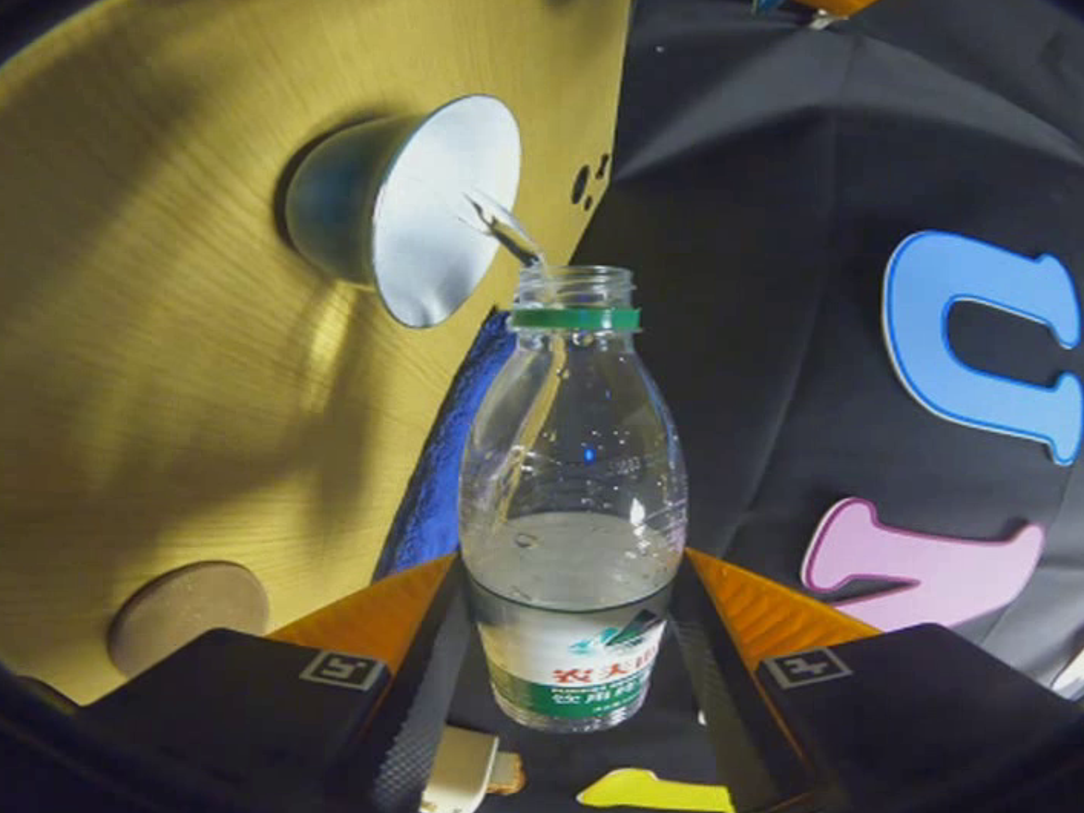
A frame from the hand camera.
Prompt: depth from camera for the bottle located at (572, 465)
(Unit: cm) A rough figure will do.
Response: Close to 11 cm.

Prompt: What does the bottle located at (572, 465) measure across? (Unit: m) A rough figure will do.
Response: Best guess: 0.06 m.

